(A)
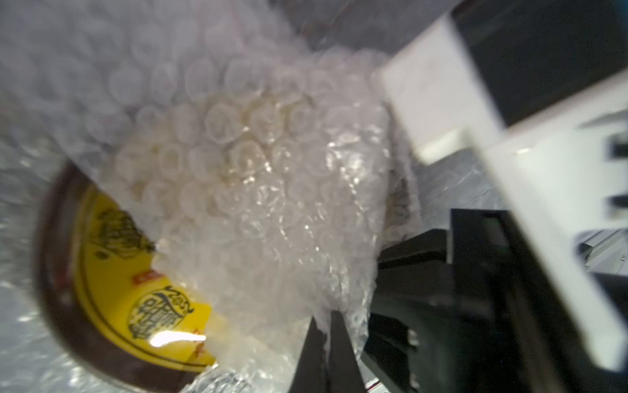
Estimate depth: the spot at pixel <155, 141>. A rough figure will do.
8 centimetres.
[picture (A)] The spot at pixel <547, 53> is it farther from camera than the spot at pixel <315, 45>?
No.
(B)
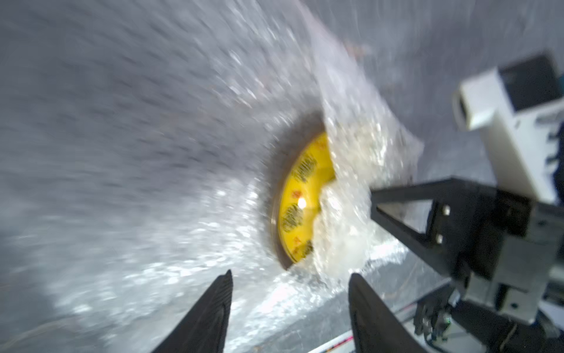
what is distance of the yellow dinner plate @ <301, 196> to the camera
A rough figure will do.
16 centimetres.
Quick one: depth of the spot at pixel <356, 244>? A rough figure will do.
18 centimetres.
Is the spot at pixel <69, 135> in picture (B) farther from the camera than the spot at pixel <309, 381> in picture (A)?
Yes.
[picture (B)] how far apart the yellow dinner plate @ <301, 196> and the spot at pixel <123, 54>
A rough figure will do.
14 centimetres.
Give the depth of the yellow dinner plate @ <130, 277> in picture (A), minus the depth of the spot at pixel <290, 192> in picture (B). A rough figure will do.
-6 centimetres.
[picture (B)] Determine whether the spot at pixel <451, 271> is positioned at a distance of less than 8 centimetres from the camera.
No.
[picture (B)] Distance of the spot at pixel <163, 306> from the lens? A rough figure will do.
15 centimetres.
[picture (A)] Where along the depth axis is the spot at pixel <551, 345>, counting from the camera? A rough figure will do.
6 centimetres.
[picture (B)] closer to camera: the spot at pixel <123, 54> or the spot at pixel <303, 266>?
The spot at pixel <123, 54>.
